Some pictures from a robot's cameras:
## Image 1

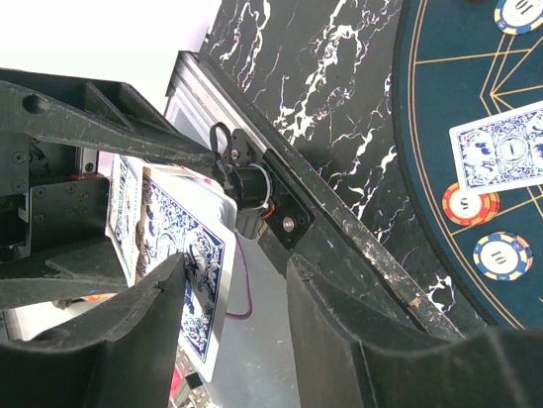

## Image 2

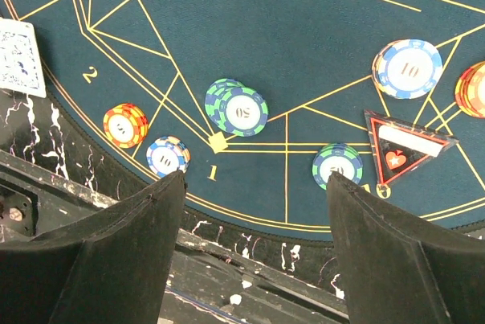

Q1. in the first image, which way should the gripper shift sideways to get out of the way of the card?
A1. left

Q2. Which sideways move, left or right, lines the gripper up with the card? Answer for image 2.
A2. left

